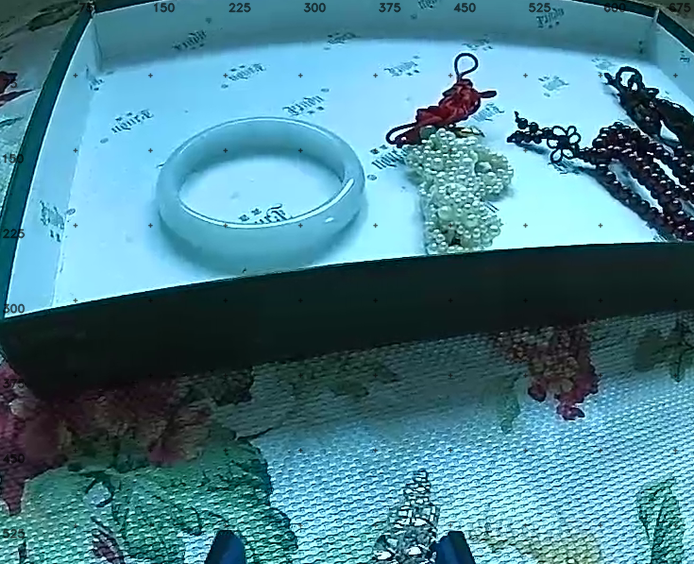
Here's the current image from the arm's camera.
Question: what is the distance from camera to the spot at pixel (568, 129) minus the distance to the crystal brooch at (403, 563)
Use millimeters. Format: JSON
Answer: {"value_mm": 111}

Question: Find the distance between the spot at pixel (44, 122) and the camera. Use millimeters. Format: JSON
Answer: {"value_mm": 182}

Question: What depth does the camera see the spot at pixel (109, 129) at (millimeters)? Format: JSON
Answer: {"value_mm": 226}

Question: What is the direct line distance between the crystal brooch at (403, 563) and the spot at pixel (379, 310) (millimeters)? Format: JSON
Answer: {"value_mm": 61}

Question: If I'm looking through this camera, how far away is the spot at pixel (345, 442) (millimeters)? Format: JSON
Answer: {"value_mm": 139}

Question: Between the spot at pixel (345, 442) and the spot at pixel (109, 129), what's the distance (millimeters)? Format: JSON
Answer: {"value_mm": 169}

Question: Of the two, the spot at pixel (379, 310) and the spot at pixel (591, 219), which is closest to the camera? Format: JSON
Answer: {"value": "spot at pixel (379, 310)"}

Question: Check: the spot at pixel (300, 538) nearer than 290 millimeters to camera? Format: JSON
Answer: {"value": true}

